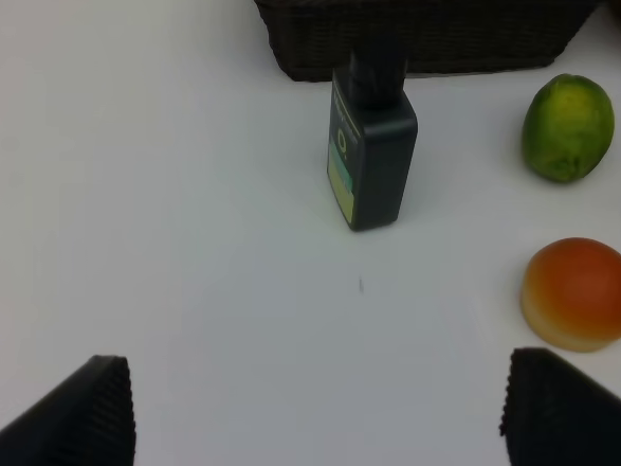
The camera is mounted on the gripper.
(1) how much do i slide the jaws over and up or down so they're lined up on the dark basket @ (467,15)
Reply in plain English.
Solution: Lining the jaws up with the dark basket @ (467,15) requires a translation of 11.8cm right and 2.6cm up.
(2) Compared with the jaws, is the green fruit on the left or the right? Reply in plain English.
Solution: Relative to the gripper, the green fruit is on the right.
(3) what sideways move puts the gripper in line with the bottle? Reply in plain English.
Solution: The sideways correction needed to align the end effector with the bottle is 3.7cm right.
